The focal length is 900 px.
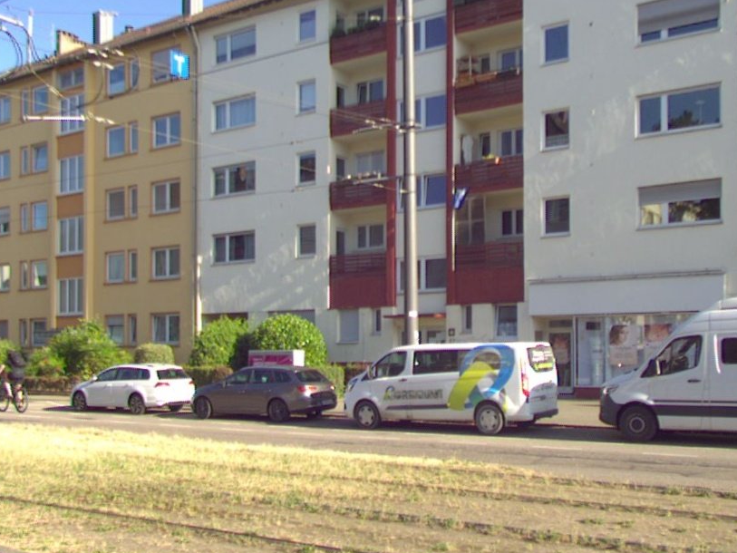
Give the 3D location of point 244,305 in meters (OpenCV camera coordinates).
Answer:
(-5.08, 1.17, 36.83)

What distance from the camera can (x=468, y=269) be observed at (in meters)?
31.1

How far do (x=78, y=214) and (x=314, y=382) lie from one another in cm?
2411

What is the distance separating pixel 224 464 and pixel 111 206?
112 ft

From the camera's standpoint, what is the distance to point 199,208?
38.6m

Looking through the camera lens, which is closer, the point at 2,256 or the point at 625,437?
the point at 625,437

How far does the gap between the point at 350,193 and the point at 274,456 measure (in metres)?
23.9

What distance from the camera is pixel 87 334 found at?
38.4 m

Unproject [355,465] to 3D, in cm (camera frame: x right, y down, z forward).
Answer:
(-14, 198, 966)

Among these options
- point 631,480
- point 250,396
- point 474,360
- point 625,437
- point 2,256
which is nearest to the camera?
point 631,480

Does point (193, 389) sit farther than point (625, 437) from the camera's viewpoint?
Yes

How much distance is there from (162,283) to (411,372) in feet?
69.6

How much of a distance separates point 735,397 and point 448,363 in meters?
6.17

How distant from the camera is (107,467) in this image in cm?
957

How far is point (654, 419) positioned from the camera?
17.8m

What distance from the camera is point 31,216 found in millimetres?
45598

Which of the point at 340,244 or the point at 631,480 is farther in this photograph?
the point at 340,244

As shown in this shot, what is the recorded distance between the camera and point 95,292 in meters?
42.2

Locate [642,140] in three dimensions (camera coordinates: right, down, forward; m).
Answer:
(8.29, -3.96, 27.95)

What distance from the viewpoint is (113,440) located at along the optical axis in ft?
40.6

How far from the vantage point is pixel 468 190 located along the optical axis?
3149 centimetres

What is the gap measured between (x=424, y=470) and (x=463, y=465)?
73cm

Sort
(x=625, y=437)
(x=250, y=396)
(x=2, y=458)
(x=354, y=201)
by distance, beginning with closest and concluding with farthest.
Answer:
(x=2, y=458) → (x=625, y=437) → (x=250, y=396) → (x=354, y=201)
